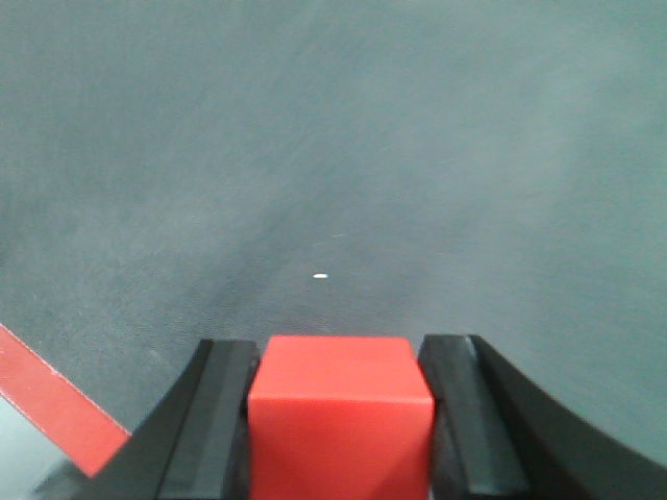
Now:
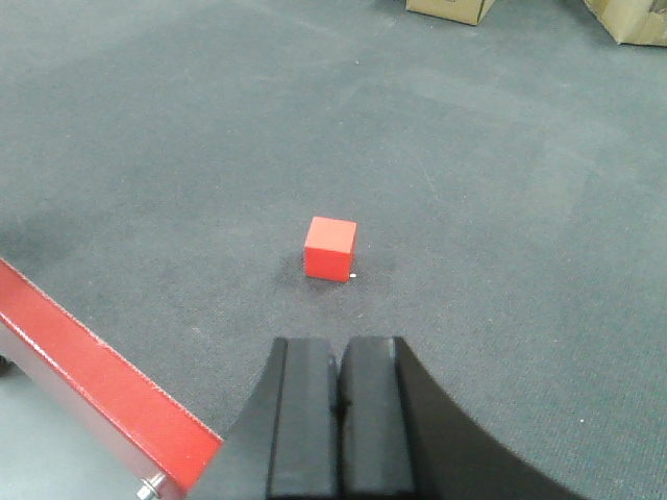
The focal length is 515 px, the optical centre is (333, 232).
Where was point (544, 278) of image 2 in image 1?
[525, 270]
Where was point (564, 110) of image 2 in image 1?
[571, 23]
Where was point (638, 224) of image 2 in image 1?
[632, 192]
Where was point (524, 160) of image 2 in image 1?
[518, 104]
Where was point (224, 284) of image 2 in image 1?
[182, 294]
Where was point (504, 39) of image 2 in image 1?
out of view
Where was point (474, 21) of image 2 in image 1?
out of view
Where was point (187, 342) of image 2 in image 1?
[147, 370]
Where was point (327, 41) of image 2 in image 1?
out of view
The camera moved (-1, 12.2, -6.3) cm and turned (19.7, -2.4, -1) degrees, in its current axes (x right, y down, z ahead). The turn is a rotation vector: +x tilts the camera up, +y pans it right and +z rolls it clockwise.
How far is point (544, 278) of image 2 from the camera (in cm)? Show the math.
Match in image 1: (525, 270)
Lens distortion: small
With the camera's turn undone = (525, 270) rotated by (-19.7, 2.4, 1) degrees = (567, 467)
Parallax in y = 467 − 278 = 189 px
Pixels from centre = 467 − 232 = 235 px
Depth = (focal length × move down − pixels from centre × move ahead) / parallax = (515 × 12.2 − 235 × (-6.3)) / 189 = (6283 − (-1480.5)) / 189 = 7763.5 / 189 = 41.1 cm
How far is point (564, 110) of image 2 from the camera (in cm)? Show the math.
Match in image 1: (571, 23)
Lens distortion: small
With the camera's turn undone = (571, 23) rotated by (-19.7, 2.4, 1) degrees = (581, 212)
Parallax in y = 212 − 110 = 102 px
Pixels from centre = 212 − 232 = -20 px
Depth = (focal length × move down − pixels from centre × move ahead) / parallax = (515 × 12.2 − (-20) × (-6.3)) / 102 = (6283 − 126) / 102 = 6157 / 102 = 60.4 cm
